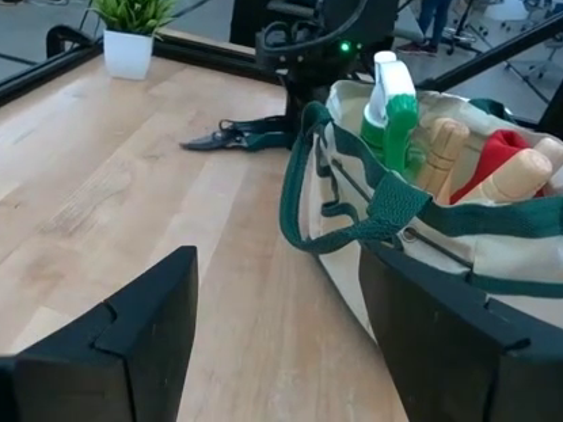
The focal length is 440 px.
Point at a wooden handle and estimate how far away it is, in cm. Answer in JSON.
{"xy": [513, 183], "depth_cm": 21.7}
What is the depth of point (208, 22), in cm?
330.7
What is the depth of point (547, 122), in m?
0.676
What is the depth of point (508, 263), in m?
0.219
